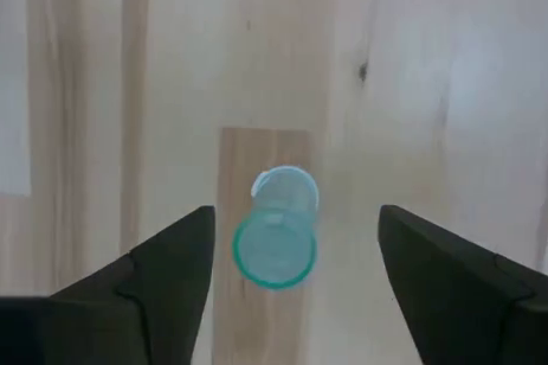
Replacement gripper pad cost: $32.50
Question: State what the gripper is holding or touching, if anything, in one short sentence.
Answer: The gripper isn't holding or touching anything.

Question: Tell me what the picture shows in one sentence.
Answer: The picture shows a translucent teal-green cup-like object on a wooden surface, seen from above between two open black gripper fingers.

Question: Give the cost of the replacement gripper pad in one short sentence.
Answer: The replacement gripper pad costs $32.50.

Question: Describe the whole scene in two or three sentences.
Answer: A translucent, cup-like object with a teal-green rim sits on a surface of light and darker wood strips. Two dark gripper fingers reach in from the lower left and lower right, open on either side of it.

